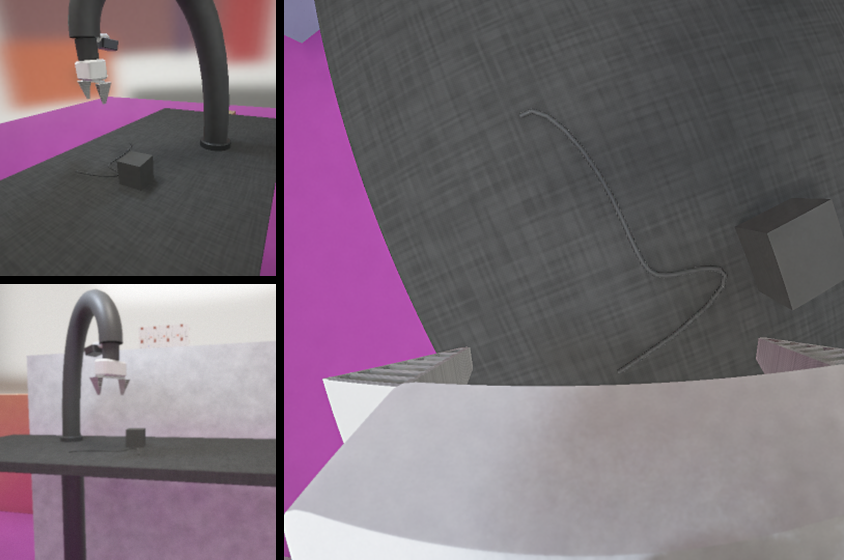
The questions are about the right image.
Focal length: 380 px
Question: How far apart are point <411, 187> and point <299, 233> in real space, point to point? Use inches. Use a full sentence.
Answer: The straight-line distance between point <411, 187> and point <299, 233> is 47.9 inches.

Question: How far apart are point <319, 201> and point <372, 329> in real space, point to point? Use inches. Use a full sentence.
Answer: The straight-line distance between point <319, 201> and point <372, 329> is 19.4 inches.

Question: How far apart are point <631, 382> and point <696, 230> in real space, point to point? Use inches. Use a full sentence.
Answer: The straight-line distance between point <631, 382> and point <696, 230> is 5.4 inches.

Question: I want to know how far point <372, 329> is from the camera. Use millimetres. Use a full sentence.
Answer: Seen from the camera, point <372, 329> lies at a depth of 1212 millimetres.

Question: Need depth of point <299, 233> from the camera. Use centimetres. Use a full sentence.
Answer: Along the camera's viewing axis, point <299, 233> is 115.8 centimetres out.

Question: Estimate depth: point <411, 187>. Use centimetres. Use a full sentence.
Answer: Along the camera's viewing axis, point <411, 187> is 29.0 centimetres out.

